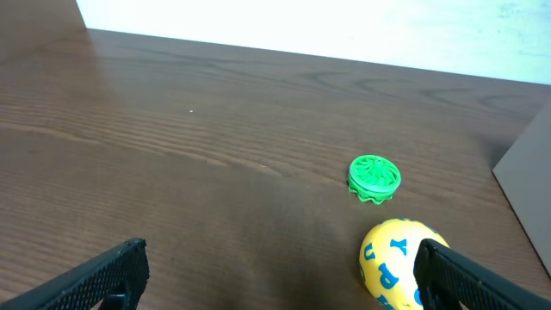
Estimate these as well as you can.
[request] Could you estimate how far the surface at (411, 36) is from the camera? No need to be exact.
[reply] around 51 centimeters
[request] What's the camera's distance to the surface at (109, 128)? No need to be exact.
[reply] around 36 centimeters
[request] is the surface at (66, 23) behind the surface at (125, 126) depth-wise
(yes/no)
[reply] yes
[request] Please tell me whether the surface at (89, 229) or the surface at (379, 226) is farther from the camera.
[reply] the surface at (89, 229)
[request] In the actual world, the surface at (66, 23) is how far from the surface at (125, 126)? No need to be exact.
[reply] around 41 centimeters
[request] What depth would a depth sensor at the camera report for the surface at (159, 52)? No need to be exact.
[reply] around 54 centimeters
